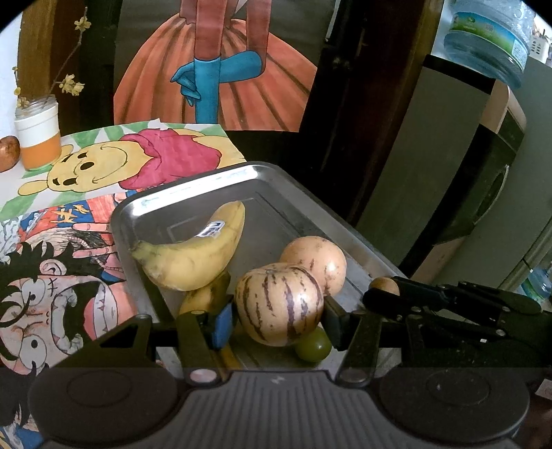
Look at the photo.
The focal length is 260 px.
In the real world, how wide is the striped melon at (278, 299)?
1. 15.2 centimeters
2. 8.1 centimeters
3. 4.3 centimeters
3. 4.3 centimeters
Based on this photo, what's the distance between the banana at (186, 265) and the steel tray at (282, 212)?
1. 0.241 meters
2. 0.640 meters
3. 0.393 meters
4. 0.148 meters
4. 0.148 meters
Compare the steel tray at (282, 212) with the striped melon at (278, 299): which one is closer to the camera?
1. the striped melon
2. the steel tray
1. the striped melon
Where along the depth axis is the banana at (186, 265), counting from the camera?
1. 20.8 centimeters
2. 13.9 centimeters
2. 13.9 centimeters
